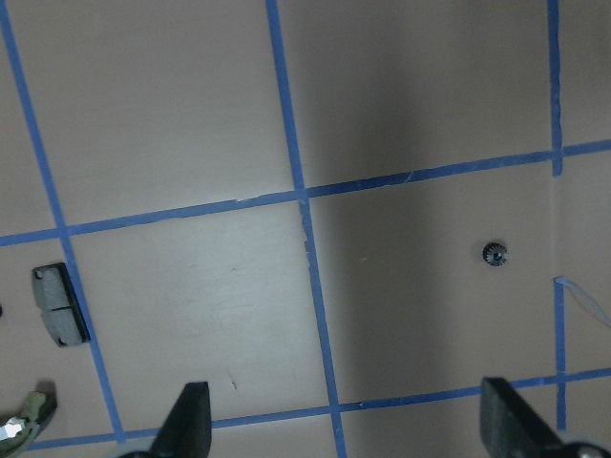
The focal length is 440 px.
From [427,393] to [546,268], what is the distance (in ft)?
0.59

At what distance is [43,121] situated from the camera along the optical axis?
41.5 centimetres

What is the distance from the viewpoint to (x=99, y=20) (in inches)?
15.51

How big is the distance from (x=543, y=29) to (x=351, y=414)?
423 millimetres

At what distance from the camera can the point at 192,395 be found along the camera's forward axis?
0.13m

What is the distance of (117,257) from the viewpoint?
0.45 m

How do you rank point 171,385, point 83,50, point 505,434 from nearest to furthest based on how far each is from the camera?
1. point 505,434
2. point 83,50
3. point 171,385

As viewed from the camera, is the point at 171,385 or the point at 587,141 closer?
the point at 587,141

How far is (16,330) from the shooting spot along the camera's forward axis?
467 mm

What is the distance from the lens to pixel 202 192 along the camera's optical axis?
42.9cm

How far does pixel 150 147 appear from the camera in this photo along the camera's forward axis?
419 mm

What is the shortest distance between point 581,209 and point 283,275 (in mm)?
298

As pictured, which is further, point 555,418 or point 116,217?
point 555,418

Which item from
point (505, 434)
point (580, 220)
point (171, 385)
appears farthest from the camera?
point (171, 385)

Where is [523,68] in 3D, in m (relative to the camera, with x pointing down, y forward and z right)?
(-0.146, 0.398, 0.194)

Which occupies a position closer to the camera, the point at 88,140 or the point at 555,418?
the point at 88,140

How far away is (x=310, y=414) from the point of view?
48.6cm

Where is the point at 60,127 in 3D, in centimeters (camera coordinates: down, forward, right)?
(-9.8, 41.6, -23.3)

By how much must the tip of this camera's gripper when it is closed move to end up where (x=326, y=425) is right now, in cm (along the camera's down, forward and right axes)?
(15.7, 32.8, 0.7)

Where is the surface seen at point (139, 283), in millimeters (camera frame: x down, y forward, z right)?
(54, 453, -172)

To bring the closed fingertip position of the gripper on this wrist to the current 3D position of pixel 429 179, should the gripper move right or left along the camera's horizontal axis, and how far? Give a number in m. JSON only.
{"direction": "right", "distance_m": 0.103}

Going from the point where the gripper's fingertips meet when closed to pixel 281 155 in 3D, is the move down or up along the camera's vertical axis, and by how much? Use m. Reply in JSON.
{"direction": "up", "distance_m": 0.129}

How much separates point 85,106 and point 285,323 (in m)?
0.29

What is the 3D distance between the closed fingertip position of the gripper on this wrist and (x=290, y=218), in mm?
284

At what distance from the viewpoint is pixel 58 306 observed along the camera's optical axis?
448 millimetres

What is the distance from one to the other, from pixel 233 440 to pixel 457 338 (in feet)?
0.89

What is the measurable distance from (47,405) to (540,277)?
0.53m
